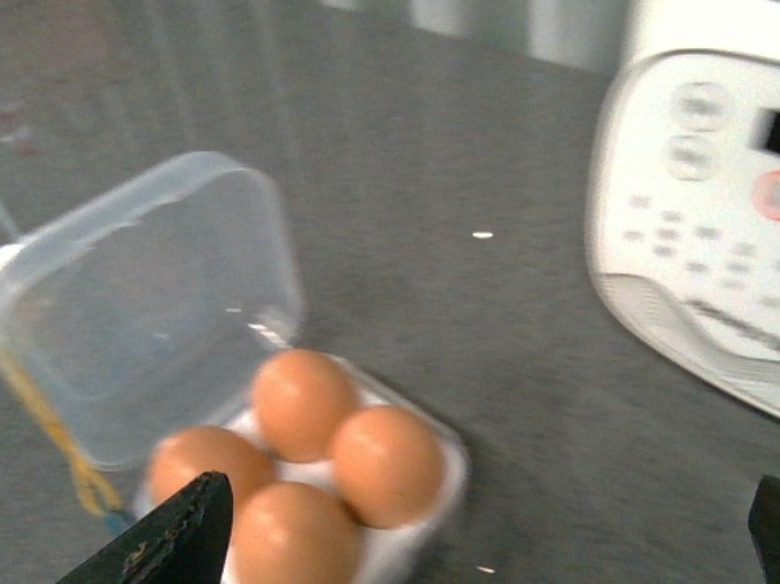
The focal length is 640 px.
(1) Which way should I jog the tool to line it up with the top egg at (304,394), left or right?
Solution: left
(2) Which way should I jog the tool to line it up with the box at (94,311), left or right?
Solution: left
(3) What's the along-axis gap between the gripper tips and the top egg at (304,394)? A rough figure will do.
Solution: 13 centimetres
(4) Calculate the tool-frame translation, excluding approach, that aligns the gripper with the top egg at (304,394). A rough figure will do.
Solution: 6 centimetres to the left, then 7 centimetres down
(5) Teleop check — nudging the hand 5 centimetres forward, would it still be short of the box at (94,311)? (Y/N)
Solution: Y
